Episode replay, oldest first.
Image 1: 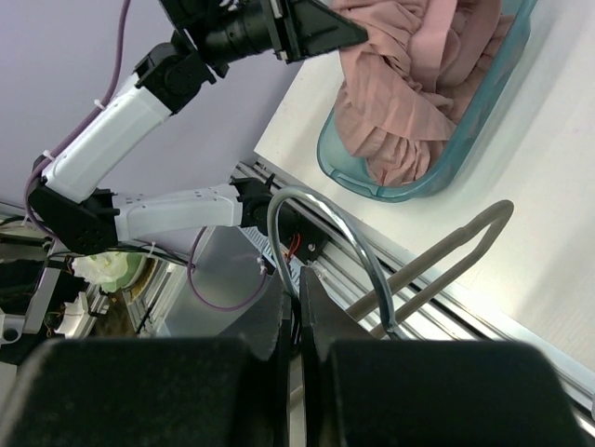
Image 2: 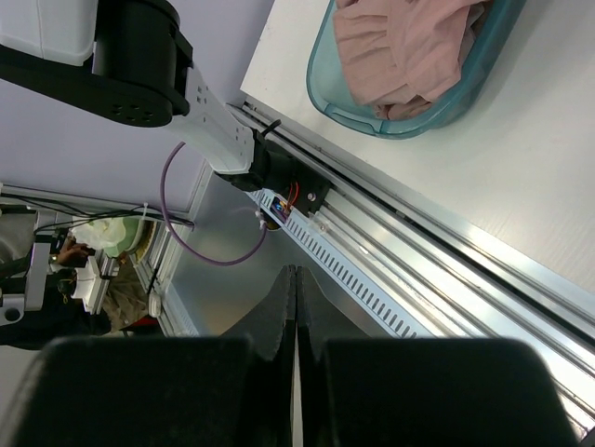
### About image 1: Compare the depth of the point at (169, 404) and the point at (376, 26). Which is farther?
the point at (376, 26)

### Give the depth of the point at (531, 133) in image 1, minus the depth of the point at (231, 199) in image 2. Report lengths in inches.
-12.2 in

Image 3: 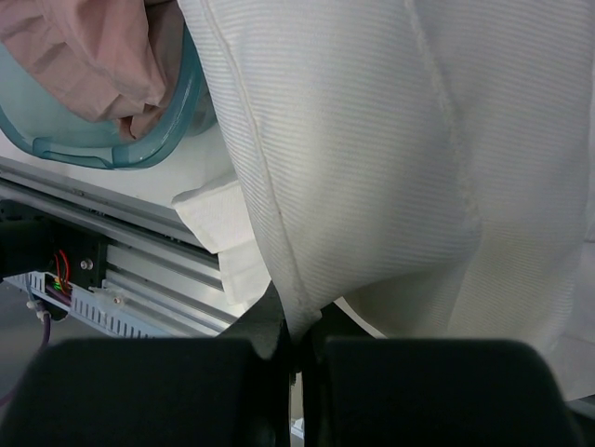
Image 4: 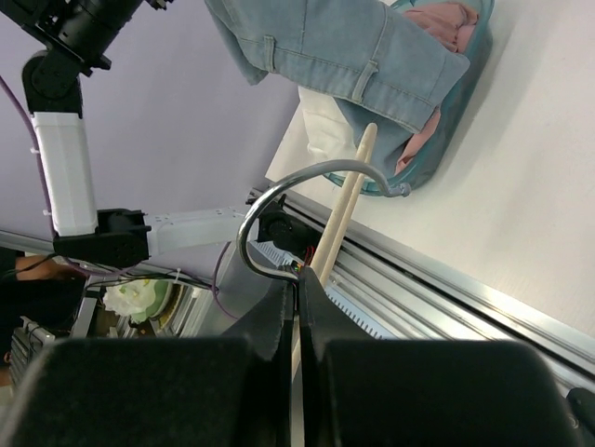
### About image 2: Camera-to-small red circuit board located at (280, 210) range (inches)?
26.0 in

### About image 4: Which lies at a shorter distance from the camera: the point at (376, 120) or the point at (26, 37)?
the point at (376, 120)

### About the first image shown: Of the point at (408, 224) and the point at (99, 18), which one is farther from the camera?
the point at (99, 18)

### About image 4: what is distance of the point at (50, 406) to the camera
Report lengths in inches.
1.2 in

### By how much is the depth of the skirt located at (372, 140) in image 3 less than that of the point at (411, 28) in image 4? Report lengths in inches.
14.8 in

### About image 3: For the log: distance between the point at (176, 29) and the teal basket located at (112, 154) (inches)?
4.1 in

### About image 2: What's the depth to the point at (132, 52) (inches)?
10.7 in

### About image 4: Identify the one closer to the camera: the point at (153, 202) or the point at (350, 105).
the point at (350, 105)

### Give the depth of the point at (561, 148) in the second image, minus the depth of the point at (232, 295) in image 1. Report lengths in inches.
-17.4 in

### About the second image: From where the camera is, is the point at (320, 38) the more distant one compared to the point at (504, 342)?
yes

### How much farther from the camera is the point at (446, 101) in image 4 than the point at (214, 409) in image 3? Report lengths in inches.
19.5 in

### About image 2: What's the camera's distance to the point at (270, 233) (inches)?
26.5 in

